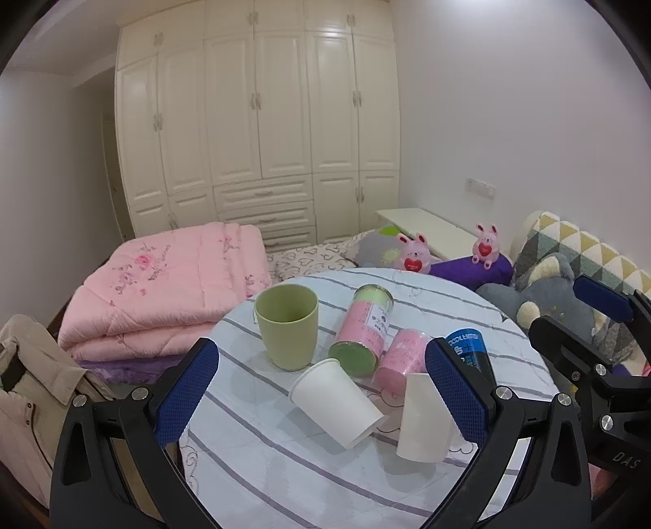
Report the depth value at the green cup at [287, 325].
27.0 cm

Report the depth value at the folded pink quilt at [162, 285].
82.5 cm

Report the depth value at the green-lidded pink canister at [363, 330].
30.3 cm

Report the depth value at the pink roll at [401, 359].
26.7 cm

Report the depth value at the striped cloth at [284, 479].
18.4 cm

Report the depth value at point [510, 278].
80.4 cm

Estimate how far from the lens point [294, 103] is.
159.9 cm

